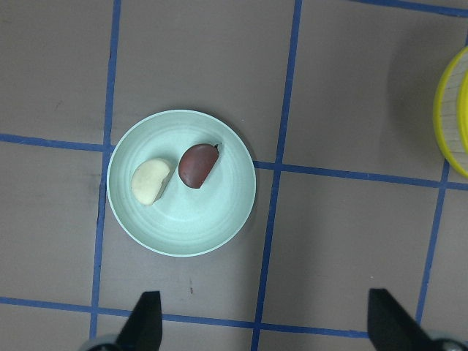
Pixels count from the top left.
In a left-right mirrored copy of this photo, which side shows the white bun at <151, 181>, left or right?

right

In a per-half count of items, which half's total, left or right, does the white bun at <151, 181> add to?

left

